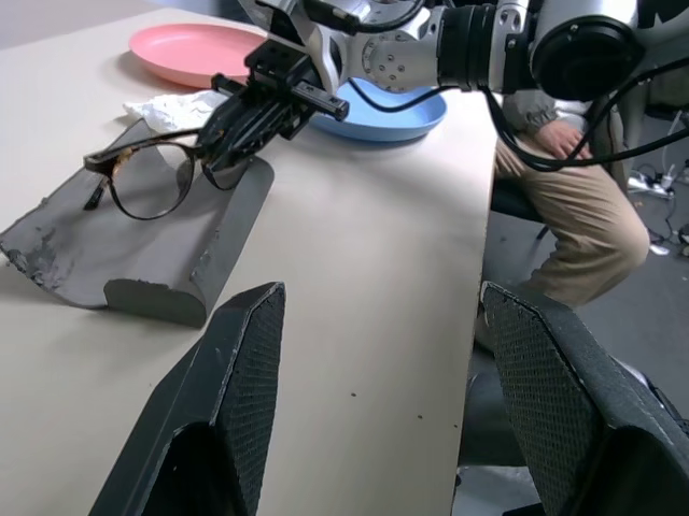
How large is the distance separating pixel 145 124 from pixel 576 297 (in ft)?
3.409

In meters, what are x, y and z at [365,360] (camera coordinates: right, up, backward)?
(0.012, -0.059, -0.246)

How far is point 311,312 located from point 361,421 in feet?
0.250

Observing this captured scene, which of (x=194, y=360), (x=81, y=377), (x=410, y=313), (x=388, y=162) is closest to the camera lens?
(x=194, y=360)

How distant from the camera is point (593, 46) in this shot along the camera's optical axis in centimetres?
26.5

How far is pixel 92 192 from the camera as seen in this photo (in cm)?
28.6

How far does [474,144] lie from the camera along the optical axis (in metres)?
0.485

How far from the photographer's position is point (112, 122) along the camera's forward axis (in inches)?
16.19

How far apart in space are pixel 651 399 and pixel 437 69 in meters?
0.324

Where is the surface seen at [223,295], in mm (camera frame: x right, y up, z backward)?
(-76, -23, -267)

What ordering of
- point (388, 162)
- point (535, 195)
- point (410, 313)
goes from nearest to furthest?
point (410, 313)
point (388, 162)
point (535, 195)

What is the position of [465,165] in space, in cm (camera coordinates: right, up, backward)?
(12.7, 9.7, -44.4)

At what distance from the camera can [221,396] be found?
62 mm

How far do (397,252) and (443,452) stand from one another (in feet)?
0.493

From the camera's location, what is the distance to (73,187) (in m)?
0.275

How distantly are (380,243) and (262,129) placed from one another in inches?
4.70

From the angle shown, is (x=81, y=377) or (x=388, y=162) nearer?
(x=81, y=377)

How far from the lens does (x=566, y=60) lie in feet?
0.905

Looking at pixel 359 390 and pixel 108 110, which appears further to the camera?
pixel 108 110

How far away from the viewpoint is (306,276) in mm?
289

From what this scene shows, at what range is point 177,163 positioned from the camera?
35.0cm

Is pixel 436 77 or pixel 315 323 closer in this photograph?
pixel 315 323

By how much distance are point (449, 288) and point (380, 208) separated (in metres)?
0.099
